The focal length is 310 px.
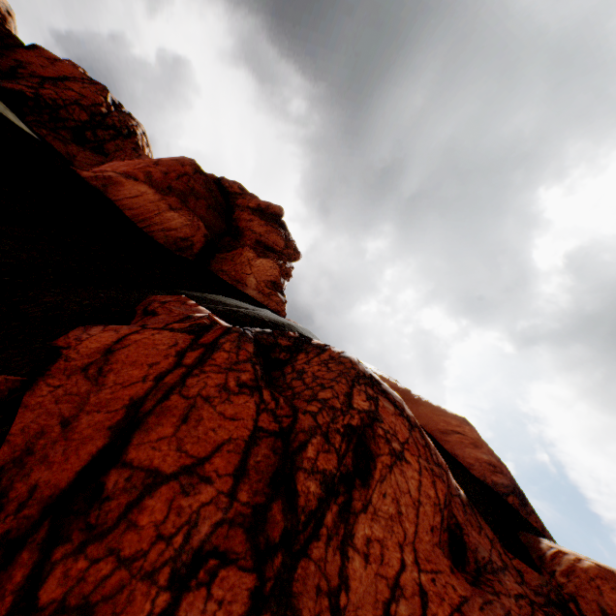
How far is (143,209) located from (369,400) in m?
15.5

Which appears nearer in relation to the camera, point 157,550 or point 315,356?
point 157,550

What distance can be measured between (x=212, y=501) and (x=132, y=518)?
2.16 ft

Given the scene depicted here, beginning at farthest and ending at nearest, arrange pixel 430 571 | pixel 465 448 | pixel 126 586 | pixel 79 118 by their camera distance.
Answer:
pixel 79 118, pixel 465 448, pixel 430 571, pixel 126 586

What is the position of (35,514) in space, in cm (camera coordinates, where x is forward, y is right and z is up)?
(281, -247, -187)

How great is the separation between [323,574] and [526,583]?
3.60 metres

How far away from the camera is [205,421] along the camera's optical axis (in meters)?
3.37

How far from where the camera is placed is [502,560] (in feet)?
14.6

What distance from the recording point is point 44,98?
24.7 m

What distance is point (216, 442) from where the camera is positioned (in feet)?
10.5

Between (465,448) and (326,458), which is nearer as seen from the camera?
(326,458)

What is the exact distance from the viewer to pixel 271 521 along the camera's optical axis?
290cm

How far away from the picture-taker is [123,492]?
2830 mm

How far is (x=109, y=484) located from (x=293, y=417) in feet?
6.14

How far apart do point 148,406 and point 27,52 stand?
40.9 meters

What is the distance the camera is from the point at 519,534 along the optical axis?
5.59m

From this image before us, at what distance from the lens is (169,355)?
430 cm

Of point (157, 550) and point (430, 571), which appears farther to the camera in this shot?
point (430, 571)

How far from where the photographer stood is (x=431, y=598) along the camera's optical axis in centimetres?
326

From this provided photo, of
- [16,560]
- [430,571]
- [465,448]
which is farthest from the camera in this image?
[465,448]

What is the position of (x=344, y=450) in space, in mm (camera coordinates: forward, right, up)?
(3600, 420, -1658)

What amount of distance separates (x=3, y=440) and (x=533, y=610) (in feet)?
22.0

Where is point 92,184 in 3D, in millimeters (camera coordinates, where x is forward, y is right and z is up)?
(14735, -10257, 5879)
